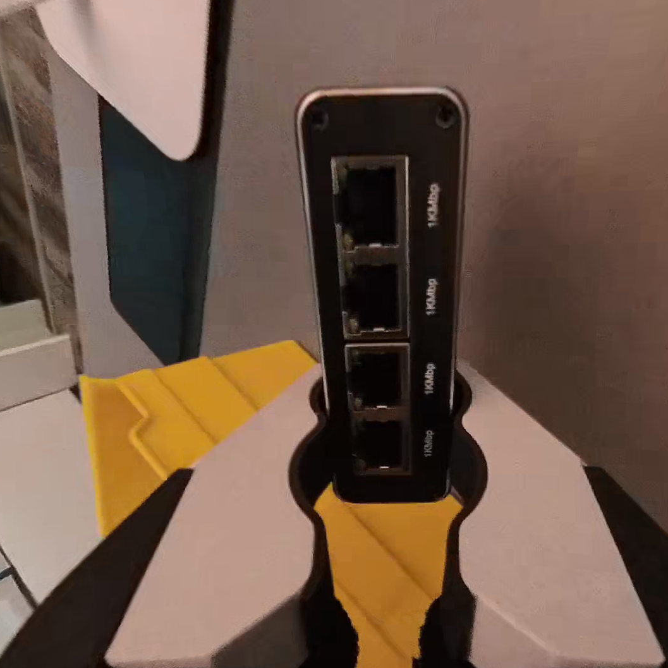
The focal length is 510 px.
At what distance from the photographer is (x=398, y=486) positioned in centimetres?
11.6

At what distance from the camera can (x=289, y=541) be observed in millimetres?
76

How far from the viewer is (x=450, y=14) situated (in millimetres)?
170

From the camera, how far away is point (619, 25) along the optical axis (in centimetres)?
13.6

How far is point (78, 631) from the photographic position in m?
0.07

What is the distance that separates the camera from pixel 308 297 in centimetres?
26.0

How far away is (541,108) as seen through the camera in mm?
155
